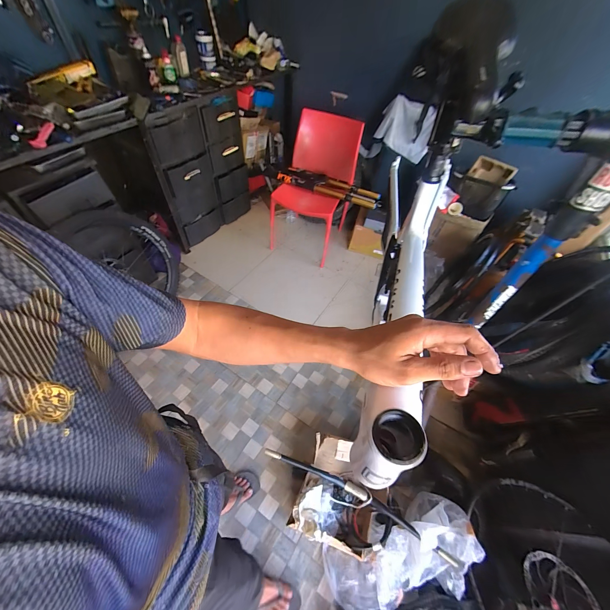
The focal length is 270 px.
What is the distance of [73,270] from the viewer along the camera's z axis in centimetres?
24.2

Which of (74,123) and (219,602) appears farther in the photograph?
(74,123)

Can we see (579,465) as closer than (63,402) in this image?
No

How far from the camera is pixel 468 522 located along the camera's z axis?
95.2 centimetres

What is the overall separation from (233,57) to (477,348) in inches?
85.49

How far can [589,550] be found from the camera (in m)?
0.755

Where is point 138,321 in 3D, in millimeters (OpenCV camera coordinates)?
(-181, 18, 293)

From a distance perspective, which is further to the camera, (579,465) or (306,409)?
(306,409)

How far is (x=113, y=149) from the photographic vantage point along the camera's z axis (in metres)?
1.557

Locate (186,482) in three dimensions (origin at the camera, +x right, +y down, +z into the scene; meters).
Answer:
(-0.170, 0.255, 0.388)

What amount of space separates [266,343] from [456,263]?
186.9 cm

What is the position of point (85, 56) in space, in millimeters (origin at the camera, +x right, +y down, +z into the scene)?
(-1024, -1156, 1255)

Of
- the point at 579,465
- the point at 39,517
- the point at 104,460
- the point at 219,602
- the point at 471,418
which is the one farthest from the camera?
the point at 471,418

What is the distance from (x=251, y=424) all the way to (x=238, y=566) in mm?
768

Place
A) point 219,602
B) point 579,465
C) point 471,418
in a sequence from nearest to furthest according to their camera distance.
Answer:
point 219,602
point 579,465
point 471,418

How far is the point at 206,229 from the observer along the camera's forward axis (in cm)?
207.7

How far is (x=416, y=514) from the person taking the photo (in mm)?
1053

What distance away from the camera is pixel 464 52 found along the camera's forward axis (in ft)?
1.294

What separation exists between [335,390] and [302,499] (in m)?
0.558

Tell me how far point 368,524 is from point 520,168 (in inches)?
76.41

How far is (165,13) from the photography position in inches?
54.99

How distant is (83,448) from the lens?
0.676 ft

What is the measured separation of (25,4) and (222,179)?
98.8cm
